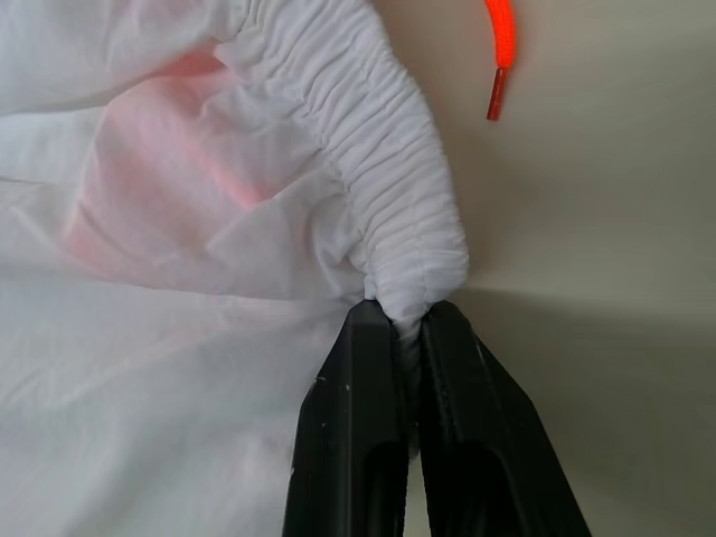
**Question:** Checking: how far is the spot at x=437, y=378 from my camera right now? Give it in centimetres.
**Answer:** 6.7 cm, roughly.

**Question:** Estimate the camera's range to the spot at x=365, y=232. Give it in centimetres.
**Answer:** Roughly 8.3 cm.

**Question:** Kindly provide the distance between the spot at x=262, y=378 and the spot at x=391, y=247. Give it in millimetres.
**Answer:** Approximately 38 mm.

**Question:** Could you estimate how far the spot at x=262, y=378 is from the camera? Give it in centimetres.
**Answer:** Approximately 9.0 cm.

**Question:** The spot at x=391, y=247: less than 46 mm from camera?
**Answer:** no

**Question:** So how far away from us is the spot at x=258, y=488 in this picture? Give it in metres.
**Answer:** The camera is 0.088 m from the spot at x=258, y=488.

